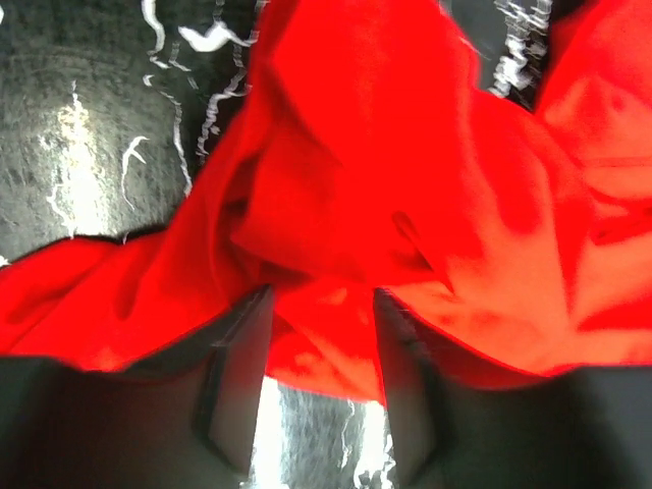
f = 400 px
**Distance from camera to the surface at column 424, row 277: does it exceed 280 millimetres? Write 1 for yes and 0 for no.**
0

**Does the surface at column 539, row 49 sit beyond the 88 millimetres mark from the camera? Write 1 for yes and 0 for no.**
1

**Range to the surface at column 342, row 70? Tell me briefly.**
It's 121 millimetres away.

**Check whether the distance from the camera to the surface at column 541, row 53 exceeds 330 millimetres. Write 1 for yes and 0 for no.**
0

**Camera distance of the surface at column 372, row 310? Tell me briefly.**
It's roughly 173 millimetres from the lens.

